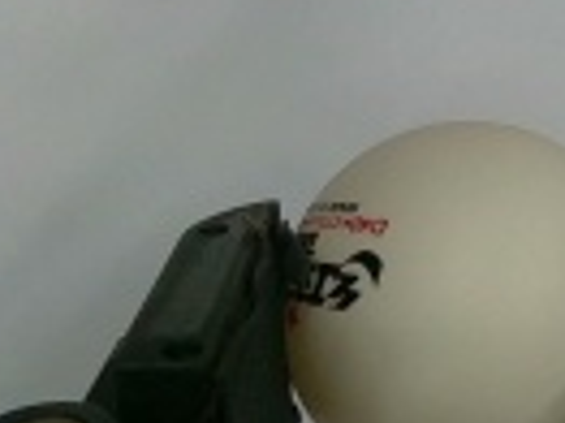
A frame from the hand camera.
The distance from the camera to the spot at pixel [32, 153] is 8.8 inches.
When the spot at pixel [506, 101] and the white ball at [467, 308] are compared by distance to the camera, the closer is the white ball at [467, 308].
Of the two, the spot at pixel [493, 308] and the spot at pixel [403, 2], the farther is the spot at pixel [403, 2].
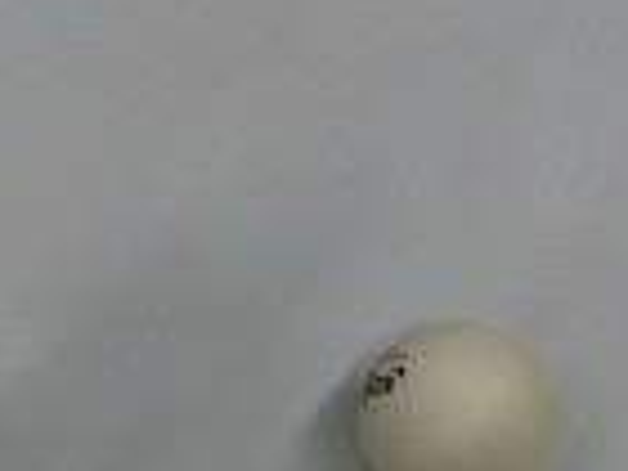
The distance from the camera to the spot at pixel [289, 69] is 11.0 inches.
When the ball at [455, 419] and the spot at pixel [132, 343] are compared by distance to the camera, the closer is the ball at [455, 419].
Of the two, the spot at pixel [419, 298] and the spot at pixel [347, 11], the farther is the spot at pixel [347, 11].
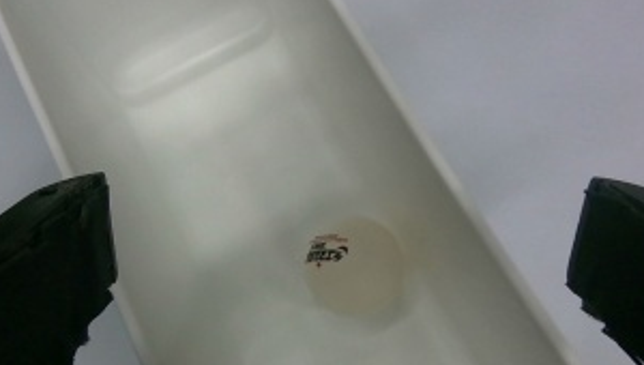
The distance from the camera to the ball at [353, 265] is 8.3 inches.
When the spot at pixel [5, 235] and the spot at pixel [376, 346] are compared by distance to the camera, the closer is the spot at pixel [5, 235].
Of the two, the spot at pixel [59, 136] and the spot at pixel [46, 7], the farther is the spot at pixel [46, 7].
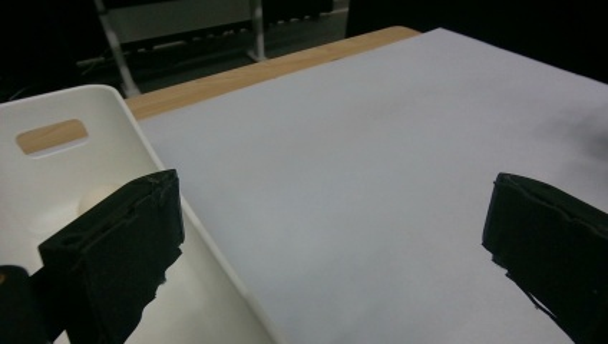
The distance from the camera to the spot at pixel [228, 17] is 69.1 inches.
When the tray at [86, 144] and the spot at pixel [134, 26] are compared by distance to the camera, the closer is the tray at [86, 144].
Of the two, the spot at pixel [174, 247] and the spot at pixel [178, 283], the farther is the spot at pixel [178, 283].
